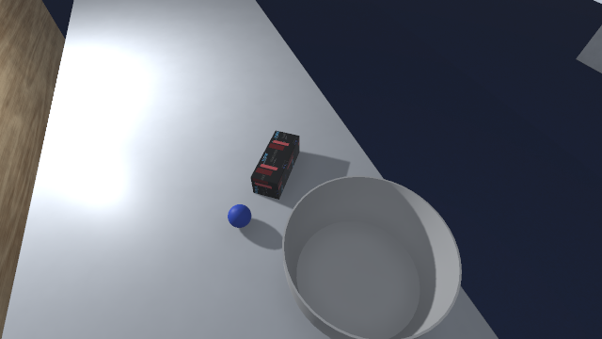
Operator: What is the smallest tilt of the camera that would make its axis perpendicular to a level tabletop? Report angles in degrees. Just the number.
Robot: 40
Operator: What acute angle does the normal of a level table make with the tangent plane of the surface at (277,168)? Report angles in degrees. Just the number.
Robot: 89
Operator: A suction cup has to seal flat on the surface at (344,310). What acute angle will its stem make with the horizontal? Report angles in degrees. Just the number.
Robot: 90
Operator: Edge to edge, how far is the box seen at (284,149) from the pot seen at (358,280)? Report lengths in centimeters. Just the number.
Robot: 8
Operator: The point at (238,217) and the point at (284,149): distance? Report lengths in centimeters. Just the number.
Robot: 16
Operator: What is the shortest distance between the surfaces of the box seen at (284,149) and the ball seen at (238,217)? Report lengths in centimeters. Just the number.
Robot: 4
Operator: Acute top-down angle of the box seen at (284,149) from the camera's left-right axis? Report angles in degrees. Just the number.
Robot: 73
